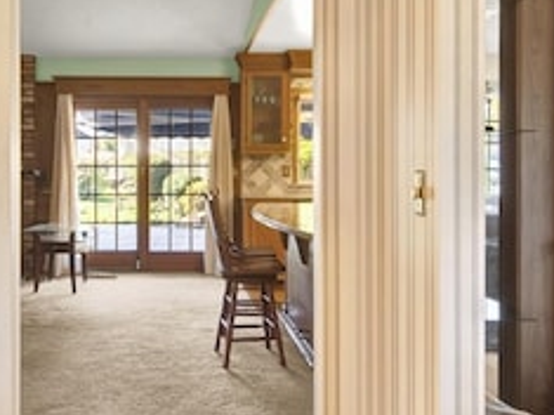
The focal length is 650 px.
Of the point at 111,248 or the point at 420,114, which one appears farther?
the point at 111,248

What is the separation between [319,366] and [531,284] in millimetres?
1119

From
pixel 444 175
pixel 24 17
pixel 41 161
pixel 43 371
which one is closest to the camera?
pixel 444 175

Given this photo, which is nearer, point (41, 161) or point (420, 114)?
point (420, 114)

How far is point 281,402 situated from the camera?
141 inches

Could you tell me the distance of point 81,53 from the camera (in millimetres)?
7553

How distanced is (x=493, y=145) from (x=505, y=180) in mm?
263

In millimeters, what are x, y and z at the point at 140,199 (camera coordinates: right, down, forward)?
(-1750, -110, 7951)

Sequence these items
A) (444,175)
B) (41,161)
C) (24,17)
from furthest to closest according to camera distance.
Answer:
(41,161), (24,17), (444,175)

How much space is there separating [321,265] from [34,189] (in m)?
5.75

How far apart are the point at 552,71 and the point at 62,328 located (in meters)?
3.84

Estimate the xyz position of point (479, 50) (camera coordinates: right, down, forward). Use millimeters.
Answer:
(518, -418, 1794)

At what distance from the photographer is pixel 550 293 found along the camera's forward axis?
318cm

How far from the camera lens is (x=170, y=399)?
139 inches

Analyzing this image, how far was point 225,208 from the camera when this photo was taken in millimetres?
7780

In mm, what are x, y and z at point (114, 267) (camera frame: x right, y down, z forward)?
(-2063, 745, 7897)

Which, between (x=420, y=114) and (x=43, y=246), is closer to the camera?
(x=420, y=114)

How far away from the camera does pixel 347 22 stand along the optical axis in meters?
2.58

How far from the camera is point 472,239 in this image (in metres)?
1.83

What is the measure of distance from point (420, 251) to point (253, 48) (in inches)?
222

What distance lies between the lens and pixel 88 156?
7.84m

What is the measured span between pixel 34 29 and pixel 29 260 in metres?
2.72

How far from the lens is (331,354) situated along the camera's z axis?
2677 millimetres
